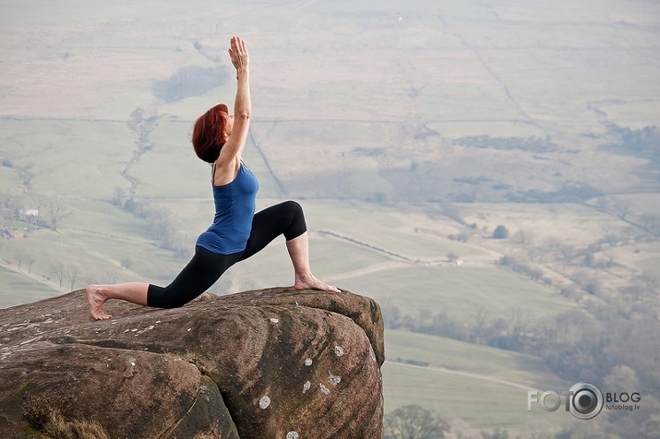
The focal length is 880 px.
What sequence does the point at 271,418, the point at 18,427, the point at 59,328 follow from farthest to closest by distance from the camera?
the point at 59,328
the point at 271,418
the point at 18,427

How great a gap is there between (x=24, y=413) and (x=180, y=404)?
5.21ft

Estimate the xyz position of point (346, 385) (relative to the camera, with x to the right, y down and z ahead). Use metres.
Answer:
(0.21, 2.11, 11.20)

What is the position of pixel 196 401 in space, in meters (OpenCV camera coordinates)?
(-1.46, 1.99, 9.60)

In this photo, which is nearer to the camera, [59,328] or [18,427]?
[18,427]

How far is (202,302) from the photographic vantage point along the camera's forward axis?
519 inches

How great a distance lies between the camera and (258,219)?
12.7m

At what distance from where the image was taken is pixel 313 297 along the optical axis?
40.4 ft

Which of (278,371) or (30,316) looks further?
(30,316)

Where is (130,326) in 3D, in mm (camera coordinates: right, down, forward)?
(-2510, 1354, 11055)

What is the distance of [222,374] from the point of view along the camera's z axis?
10.1 meters

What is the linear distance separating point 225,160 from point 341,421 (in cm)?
360

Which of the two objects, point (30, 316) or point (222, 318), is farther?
point (30, 316)

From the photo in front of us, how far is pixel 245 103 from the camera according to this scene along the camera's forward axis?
36.1ft

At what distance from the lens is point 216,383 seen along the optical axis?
10.1 metres

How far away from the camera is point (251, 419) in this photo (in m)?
10.2

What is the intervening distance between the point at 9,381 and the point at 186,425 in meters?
1.93

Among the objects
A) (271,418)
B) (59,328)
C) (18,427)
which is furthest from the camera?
(59,328)

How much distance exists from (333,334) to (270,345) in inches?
39.6

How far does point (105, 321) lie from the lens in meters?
12.0

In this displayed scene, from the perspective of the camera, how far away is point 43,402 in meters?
8.98

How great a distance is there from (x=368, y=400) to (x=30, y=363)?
4.29m

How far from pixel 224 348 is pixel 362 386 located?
6.77 ft
